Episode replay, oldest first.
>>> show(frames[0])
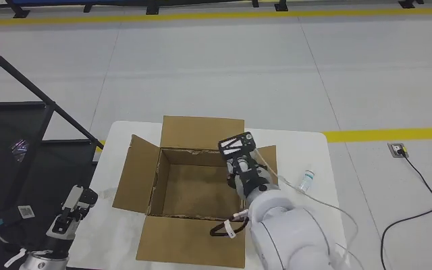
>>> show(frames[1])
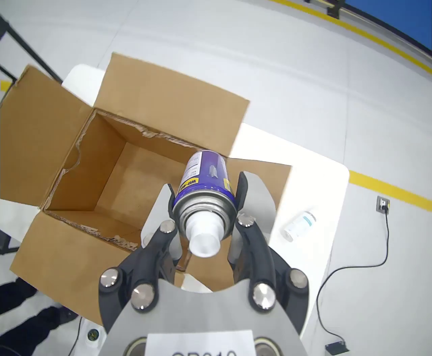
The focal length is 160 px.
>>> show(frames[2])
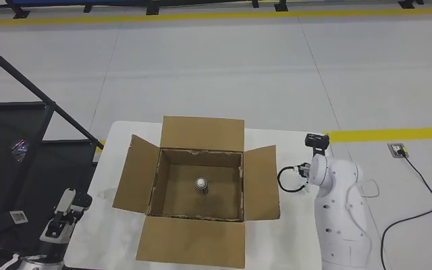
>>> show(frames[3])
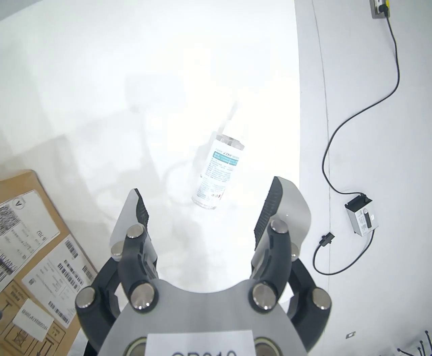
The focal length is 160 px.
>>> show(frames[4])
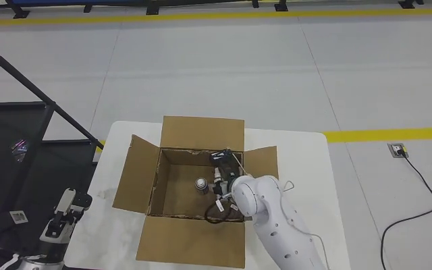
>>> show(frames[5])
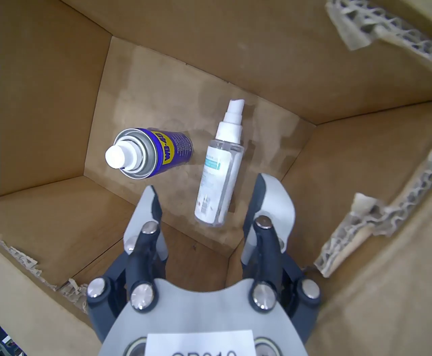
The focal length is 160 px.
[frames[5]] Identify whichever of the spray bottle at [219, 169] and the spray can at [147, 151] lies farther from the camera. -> The spray bottle.
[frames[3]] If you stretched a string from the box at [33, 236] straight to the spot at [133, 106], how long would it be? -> 21 cm.
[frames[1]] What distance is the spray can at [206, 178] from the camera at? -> 11 cm.
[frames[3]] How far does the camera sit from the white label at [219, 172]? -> 20 cm.
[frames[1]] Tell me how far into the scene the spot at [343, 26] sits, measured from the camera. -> 152 cm.
